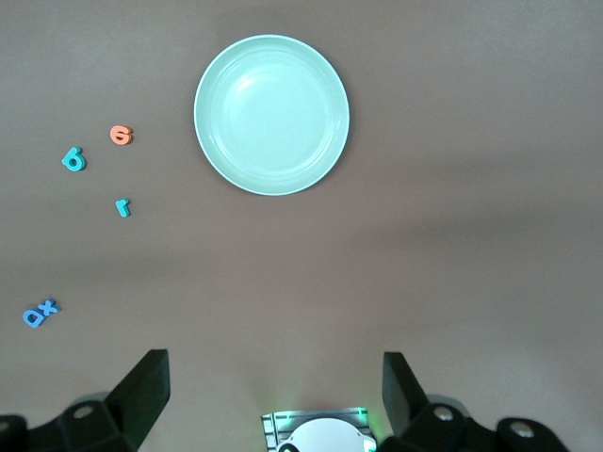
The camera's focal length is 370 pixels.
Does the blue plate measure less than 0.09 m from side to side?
no
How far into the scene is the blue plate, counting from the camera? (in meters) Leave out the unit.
0.481
